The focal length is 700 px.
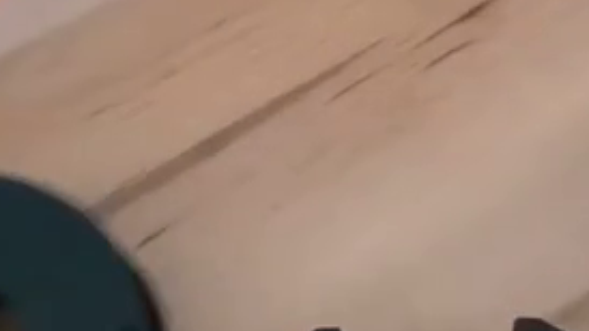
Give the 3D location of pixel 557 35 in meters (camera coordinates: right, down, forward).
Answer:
(0.069, -0.034, 0.181)

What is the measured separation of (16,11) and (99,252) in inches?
3.00

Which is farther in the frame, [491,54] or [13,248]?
[491,54]

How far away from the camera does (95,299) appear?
122 mm

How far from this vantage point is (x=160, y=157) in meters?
0.164

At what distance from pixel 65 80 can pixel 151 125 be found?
0.073 ft

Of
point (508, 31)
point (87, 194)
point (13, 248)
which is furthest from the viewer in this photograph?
point (508, 31)

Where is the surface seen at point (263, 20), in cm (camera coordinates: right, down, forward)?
(-0.7, -3.5, 17.6)

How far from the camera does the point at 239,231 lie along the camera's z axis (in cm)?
16.0

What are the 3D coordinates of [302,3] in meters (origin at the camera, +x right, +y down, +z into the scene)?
(0.002, -0.040, 0.178)

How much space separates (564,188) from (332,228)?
0.059 m

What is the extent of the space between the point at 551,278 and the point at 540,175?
26 millimetres

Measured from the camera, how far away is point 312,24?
0.176 metres

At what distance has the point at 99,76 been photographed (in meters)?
0.168

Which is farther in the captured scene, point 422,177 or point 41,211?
point 422,177

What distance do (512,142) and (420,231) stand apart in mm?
34

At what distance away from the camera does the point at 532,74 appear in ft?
0.581

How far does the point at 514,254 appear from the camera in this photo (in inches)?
6.39

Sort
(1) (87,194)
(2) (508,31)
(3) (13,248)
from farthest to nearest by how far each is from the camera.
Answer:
(2) (508,31), (1) (87,194), (3) (13,248)

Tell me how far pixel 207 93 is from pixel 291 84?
0.020 metres

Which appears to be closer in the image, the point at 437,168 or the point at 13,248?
the point at 13,248

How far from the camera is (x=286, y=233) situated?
0.526 ft

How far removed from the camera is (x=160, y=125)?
0.166 m
